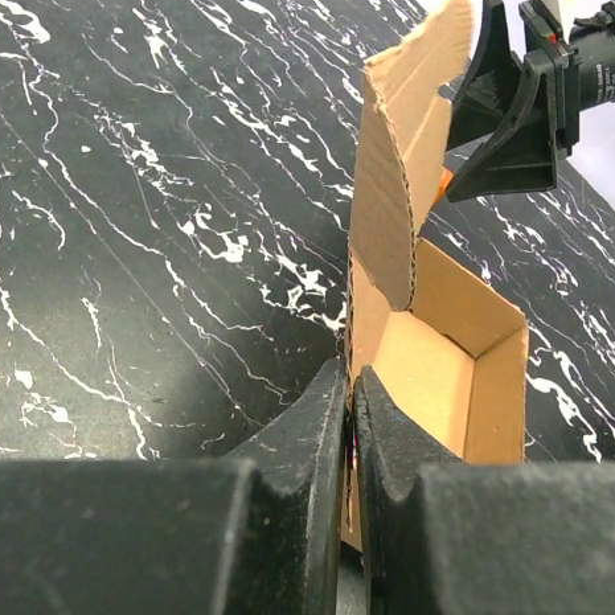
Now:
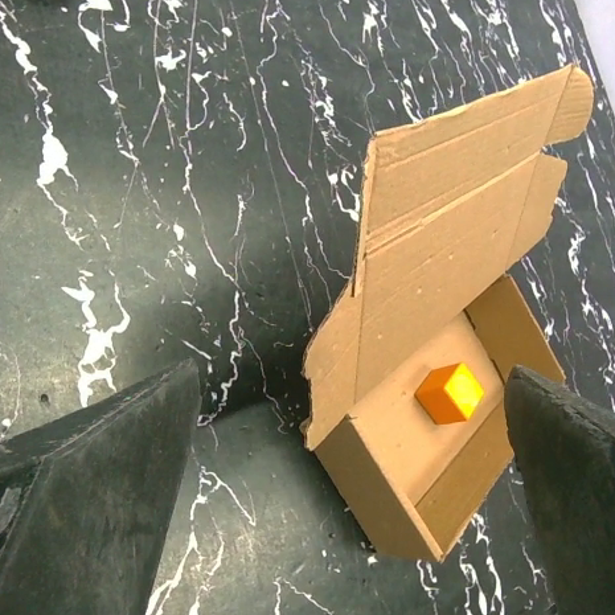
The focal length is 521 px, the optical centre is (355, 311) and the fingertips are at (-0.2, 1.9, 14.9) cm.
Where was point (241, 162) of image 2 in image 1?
[70, 259]
